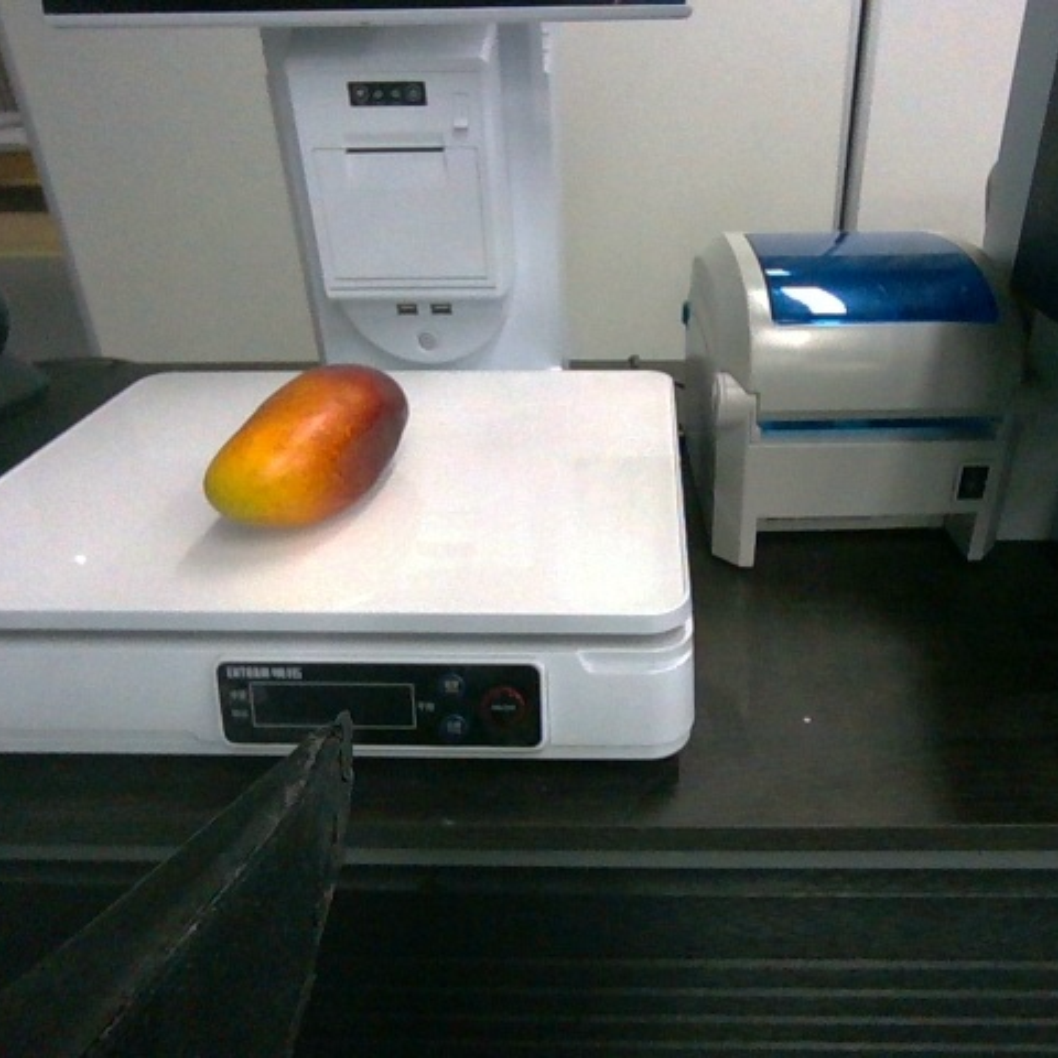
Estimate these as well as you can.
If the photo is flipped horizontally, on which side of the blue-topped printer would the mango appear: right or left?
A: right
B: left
A
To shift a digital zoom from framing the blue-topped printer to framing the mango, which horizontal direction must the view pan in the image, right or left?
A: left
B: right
A
